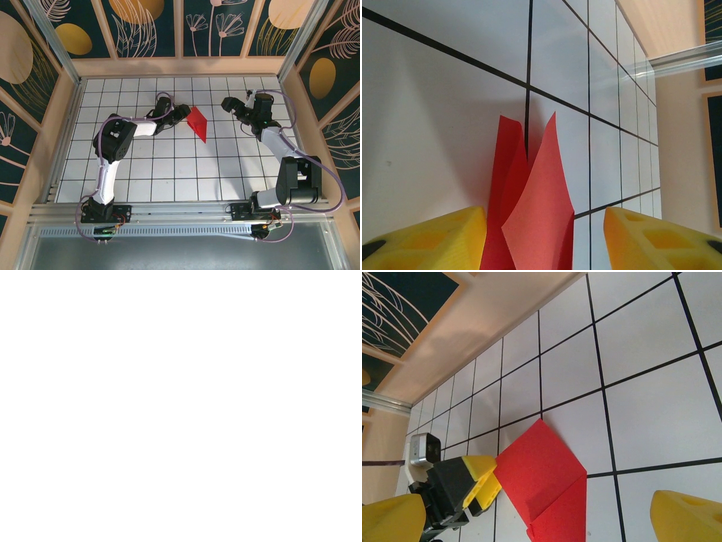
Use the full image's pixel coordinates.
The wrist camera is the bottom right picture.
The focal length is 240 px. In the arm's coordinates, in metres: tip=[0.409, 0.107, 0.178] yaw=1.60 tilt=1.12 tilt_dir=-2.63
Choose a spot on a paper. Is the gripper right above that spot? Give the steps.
Paper: at (543, 475)
Where the gripper would land: (671, 517)
Offset right in the picture ≈ -0.128 m
Offset up in the picture ≈ 0.056 m
Picture right, in the arm's axes = (cos(yaw), sin(yaw)) = (cos(1.60), sin(1.60)) = (-0.029, 1.000)
Picture up, in the arm's axes = (-sin(yaw), cos(yaw)) = (-1.000, -0.029)
Move = offset right * picture right + offset up * picture up = -0.128 * (-0.029, 1.000) + 0.056 * (-1.000, -0.029) = (-0.052, -0.130) m
Target = tip + move = (0.409, 0.107) + (-0.052, -0.130) = (0.357, -0.023) m
Distance to move = sqrt((-0.052)^2 + (-0.130)^2) = 0.140 m
Lined up (within 0.02 m)? 0.140 >= 0.02, so no
